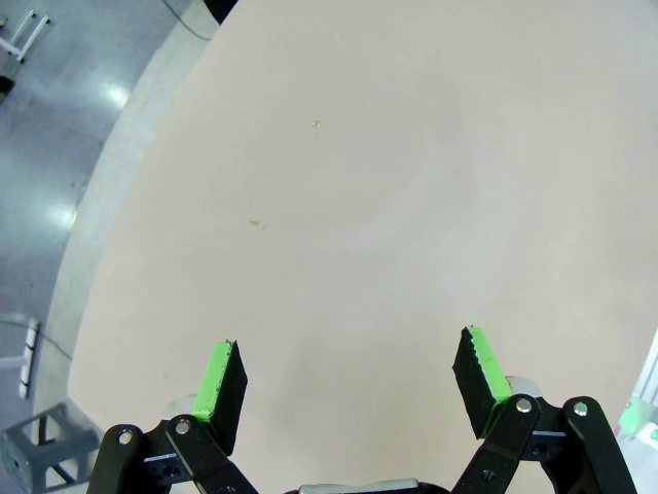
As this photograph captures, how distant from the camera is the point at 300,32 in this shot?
0.38m

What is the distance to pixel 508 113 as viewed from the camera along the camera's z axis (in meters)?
0.33

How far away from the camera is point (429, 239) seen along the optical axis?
1.081 feet

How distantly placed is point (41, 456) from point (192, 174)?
152.0 cm

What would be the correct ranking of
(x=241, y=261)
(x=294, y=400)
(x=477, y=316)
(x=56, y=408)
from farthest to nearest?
(x=56, y=408)
(x=241, y=261)
(x=294, y=400)
(x=477, y=316)

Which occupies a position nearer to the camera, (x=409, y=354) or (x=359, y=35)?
(x=409, y=354)

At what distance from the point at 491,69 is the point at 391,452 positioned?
395 mm

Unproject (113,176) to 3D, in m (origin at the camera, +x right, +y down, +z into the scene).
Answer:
(-0.931, -0.328, 1.410)

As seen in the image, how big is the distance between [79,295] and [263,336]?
149.7 centimetres

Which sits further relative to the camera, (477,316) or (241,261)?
(241,261)

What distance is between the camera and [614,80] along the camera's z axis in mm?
303

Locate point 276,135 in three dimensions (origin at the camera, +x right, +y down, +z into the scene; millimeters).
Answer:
(-54, -120, 368)

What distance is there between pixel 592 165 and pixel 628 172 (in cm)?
4.8

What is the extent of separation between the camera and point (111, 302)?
0.39 metres

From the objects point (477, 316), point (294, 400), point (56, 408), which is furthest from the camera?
point (56, 408)

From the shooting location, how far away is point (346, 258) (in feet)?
1.12

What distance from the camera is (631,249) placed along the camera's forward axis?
0.944ft

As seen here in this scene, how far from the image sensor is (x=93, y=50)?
5.073 ft

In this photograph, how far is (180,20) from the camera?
143.4cm

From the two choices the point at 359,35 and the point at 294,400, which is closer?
the point at 294,400

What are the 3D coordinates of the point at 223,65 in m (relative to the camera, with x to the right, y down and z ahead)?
(-0.124, -0.220, 0.392)

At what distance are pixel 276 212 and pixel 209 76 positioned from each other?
19.5 centimetres

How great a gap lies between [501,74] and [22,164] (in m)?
2.34
